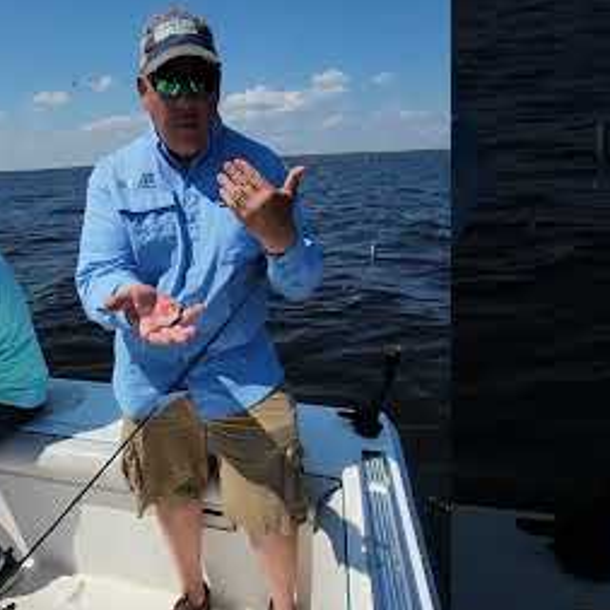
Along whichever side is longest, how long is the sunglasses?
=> 0.14 metres
